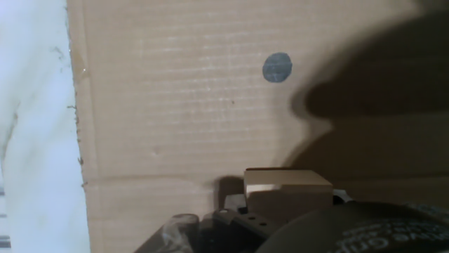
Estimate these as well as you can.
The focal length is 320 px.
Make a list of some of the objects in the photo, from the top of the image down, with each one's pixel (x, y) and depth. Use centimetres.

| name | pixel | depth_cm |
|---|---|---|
| dark gray round disc | [277, 67] | 23.6 |
| brown cardboard sheet | [176, 99] | 24.4 |

